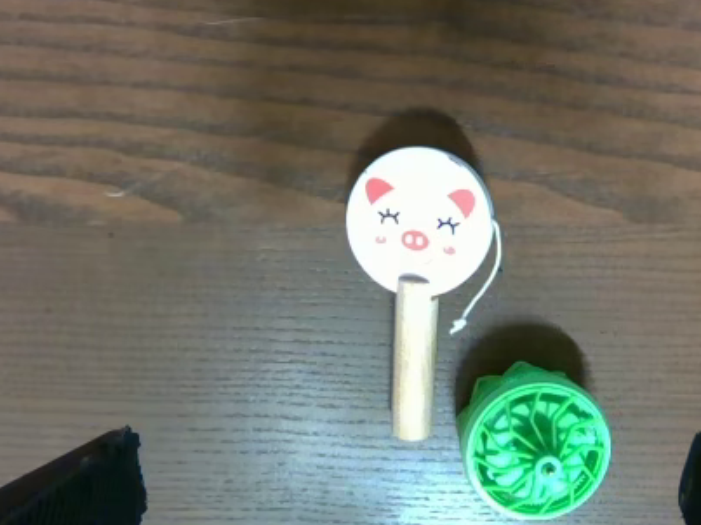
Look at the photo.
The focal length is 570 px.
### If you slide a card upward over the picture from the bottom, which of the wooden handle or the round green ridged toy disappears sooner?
The round green ridged toy

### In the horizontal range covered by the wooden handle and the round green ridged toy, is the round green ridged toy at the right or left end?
Right

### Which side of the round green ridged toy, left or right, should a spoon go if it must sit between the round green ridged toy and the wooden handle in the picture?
Left

